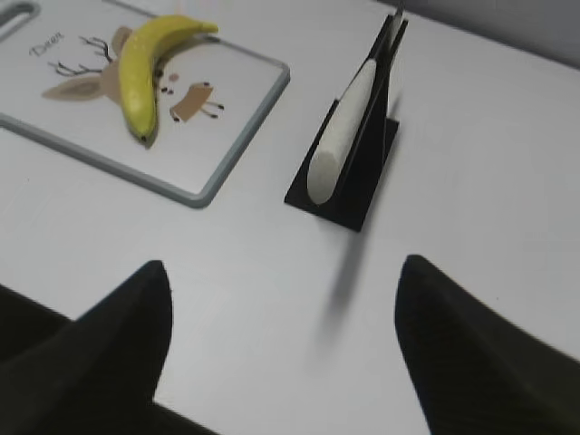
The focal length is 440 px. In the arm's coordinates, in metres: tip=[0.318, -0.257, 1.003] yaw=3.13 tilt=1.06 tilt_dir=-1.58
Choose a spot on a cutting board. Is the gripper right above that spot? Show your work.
Cutting board: pixel (218, 88)
Spot straight below the gripper: below the image
Offset right in the image ≈ -0.067 m
Offset up in the image ≈ 0.341 m
Image right, in the arm's axes = (cos(yaw), sin(yaw)) = (cos(3.13), sin(3.13)) = (-1.000, 0.012)
Image up, in the arm's axes = (-sin(yaw), cos(yaw)) = (-0.012, -1.000)
Move = offset right × image right + offset up × image up = -0.067 × (-1.000, 0.012) + 0.341 × (-0.012, -1.000) = (0.063, -0.342) m
Target = tip + move = (0.318, -0.257) + (0.063, -0.342) = (0.381, -0.599) m
Distance to move = √(0.063² + (-0.342)²) = 0.348 m
Lined up (within 0.02 m)? 0.348 ≥ 0.02, so no
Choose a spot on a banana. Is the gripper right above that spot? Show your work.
Banana: pixel (164, 32)
Spot straight below the gripper: below the image
Offset right in the image ≈ -0.125 m
Offset up in the image ≈ 0.387 m
Image right, in the arm's axes = (cos(yaw), sin(yaw)) = (cos(3.13), sin(3.13)) = (-1.000, 0.012)
Image up, in the arm's axes = (-sin(yaw), cos(yaw)) = (-0.012, -1.000)
Move = offset right × image right + offset up × image up = -0.125 × (-1.000, 0.012) + 0.387 × (-0.012, -1.000) = (0.120, -0.389) m
Target = tip + move = (0.318, -0.257) + (0.120, -0.389) = (0.438, -0.646) m
Distance to move = √(0.120² + (-0.389)²) = 0.407 m
Lined up (within 0.02 m)? 0.407 ≥ 0.02, so no
